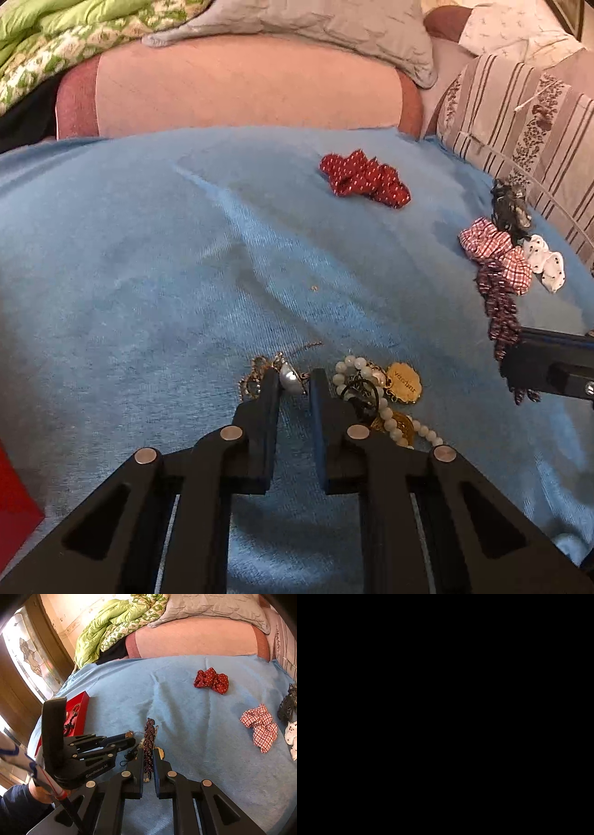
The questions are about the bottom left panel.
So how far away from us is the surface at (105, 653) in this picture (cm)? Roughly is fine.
About 63 centimeters.
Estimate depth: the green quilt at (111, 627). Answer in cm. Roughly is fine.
About 52 centimeters.
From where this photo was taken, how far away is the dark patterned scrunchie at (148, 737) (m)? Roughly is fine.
About 0.13 meters.
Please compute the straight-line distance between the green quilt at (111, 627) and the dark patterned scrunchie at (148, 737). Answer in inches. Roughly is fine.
About 30 inches.
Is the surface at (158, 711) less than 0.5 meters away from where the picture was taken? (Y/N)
Y.
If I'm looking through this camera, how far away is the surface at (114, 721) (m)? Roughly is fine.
About 0.27 meters.
